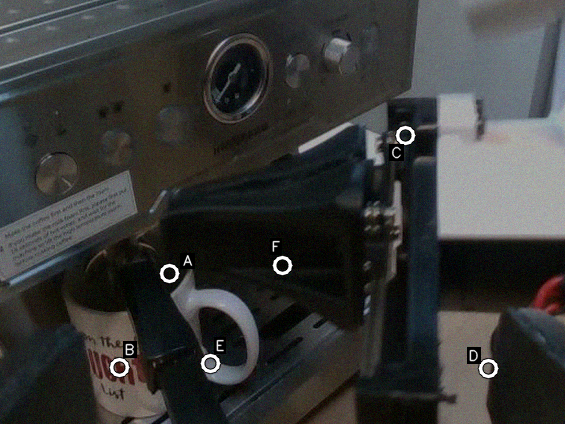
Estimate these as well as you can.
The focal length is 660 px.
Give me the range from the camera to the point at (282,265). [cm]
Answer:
22.1 cm.
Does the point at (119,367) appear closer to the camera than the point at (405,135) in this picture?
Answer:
No.
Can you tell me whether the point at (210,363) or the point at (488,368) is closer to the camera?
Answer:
The point at (210,363).
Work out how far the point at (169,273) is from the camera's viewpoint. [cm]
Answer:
41.7 cm.
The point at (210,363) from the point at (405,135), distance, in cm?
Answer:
28.8 cm.
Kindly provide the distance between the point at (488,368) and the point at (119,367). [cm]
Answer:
29.6 cm.
